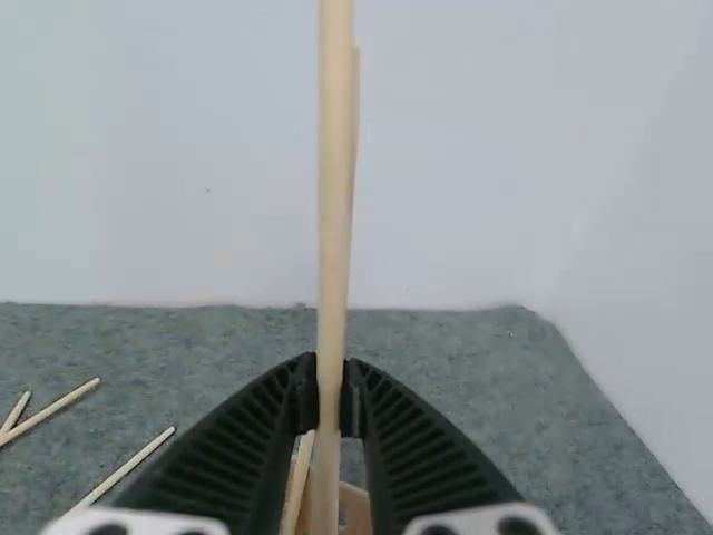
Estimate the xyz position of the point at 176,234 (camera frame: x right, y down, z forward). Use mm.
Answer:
(-171, -31, 455)

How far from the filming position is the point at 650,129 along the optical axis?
478 mm

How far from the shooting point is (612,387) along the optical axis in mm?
526

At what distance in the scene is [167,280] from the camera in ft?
1.567

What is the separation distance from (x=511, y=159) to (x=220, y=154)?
0.275 m

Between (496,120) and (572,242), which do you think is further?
(572,242)

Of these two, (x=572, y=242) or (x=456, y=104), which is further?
(x=572, y=242)

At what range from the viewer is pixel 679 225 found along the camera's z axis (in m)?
0.457

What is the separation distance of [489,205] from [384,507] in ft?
1.533

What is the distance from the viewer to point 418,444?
3.76 inches

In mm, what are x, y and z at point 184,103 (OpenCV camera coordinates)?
(-139, -127, 388)

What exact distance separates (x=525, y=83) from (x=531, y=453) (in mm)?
323

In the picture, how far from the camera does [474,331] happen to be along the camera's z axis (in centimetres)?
54.6

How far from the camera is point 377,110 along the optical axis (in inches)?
16.92

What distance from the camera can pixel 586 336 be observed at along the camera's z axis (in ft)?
1.843

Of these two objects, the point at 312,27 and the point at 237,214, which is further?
the point at 237,214

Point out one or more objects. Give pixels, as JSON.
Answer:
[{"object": "upright chopstick", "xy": [334, 168]}]

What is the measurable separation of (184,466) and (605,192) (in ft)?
1.759
